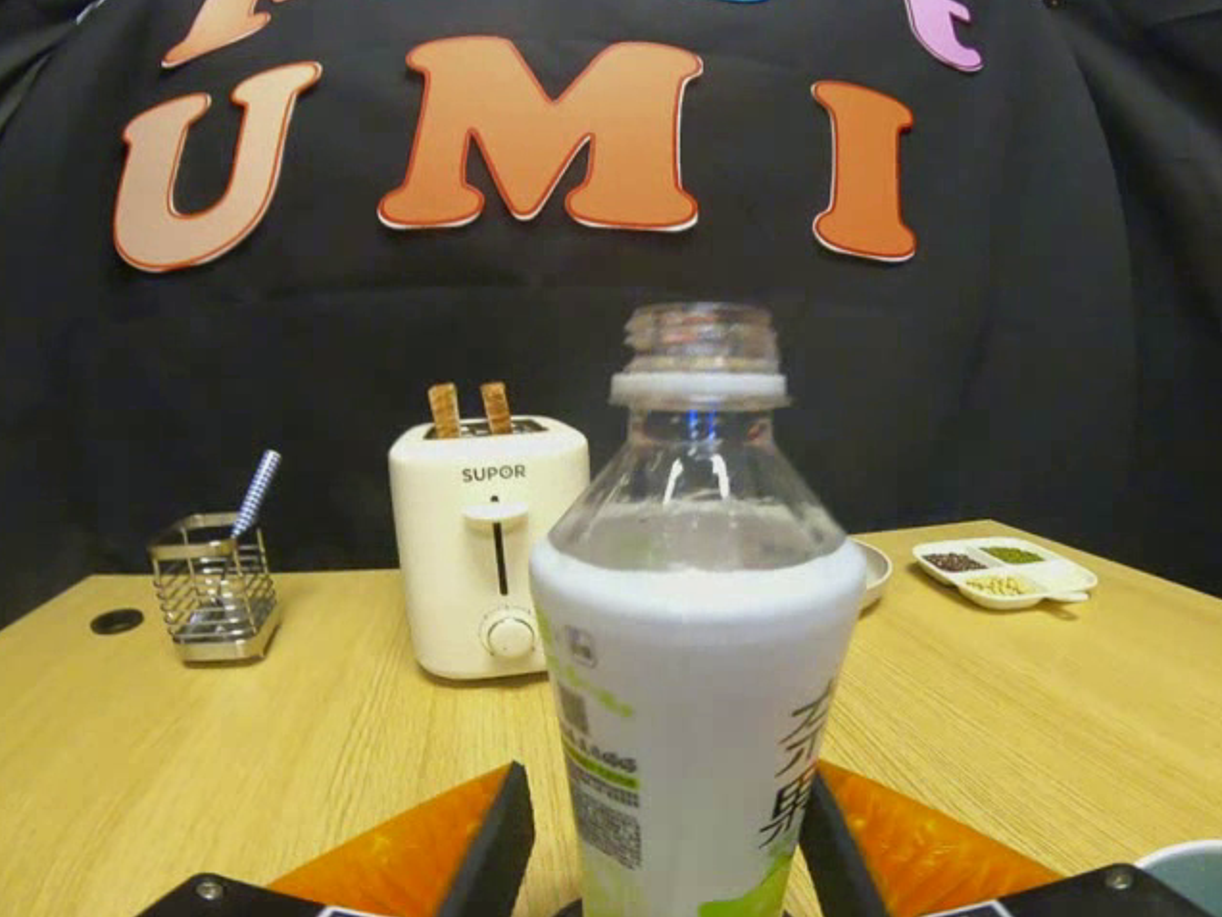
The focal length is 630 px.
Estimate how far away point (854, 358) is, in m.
0.70
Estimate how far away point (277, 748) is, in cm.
25.2
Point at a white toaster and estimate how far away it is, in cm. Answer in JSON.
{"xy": [485, 483], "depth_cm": 31.9}
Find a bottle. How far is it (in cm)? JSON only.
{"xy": [698, 566], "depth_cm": 9.2}
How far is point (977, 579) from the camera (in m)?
0.47
